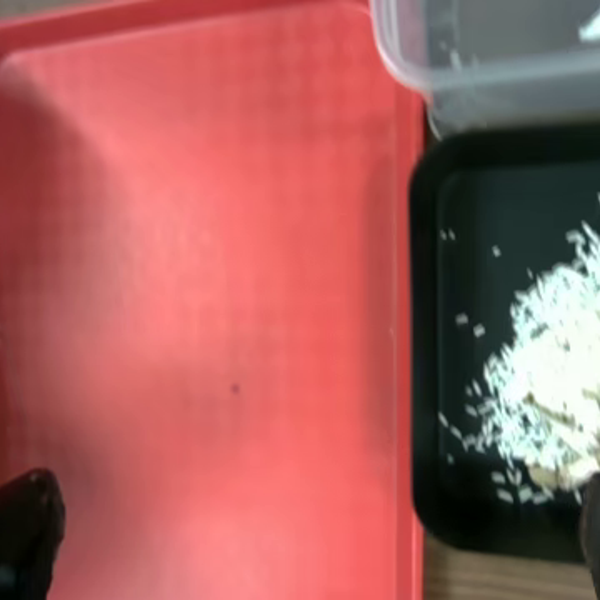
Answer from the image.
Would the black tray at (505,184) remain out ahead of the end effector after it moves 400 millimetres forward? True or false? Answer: false
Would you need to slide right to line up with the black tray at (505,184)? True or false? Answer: true
